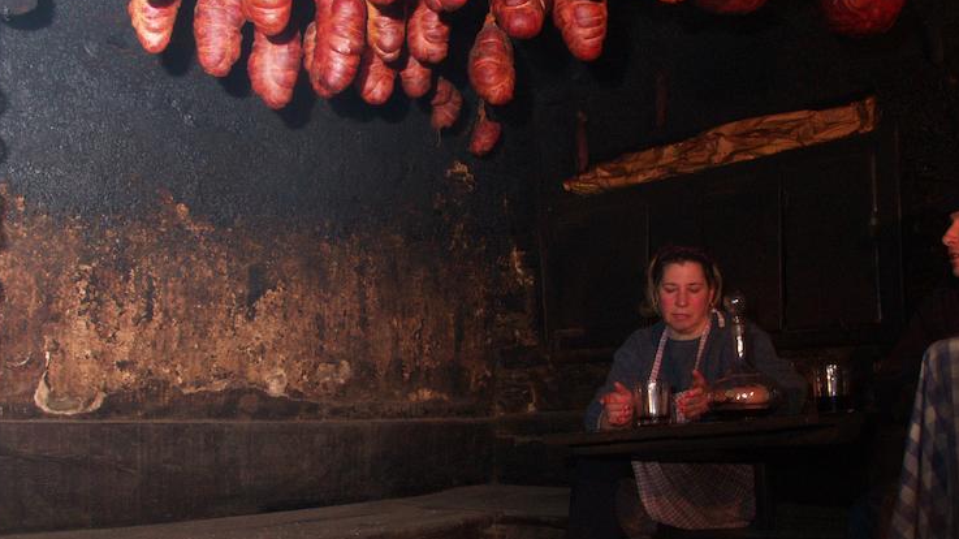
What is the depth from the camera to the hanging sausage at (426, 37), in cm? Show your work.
Edge pixels: (423, 1), (423, 64)
Physical size across the view ~ 33.7 cm
Size in the image = 64 - 1 = 63 px
Focal length ~ 940 px
Depth = focal length * physical size / size in the image = 940 * 33.7 / 63 = 502.8 cm
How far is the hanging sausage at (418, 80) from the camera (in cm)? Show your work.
Edge pixels: (412, 57), (412, 99)
Physical size across the view ~ 26.2 cm
Size in the image = 99 - 57 = 42 px
Depth = focal length * physical size / size in the image = 940 * 26.2 / 42 = 586.4 cm
